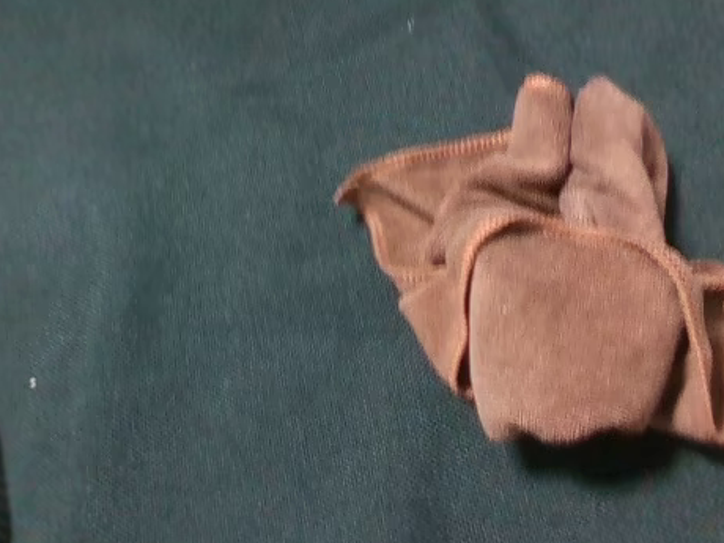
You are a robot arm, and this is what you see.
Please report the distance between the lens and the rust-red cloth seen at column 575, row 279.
roughly 0.343 m
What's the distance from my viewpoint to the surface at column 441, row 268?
roughly 0.379 m
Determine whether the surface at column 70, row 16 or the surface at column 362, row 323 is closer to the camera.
the surface at column 362, row 323
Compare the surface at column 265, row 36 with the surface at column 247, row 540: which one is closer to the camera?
the surface at column 247, row 540
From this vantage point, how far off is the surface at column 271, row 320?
roughly 0.405 m
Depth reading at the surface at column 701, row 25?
roughly 0.445 m
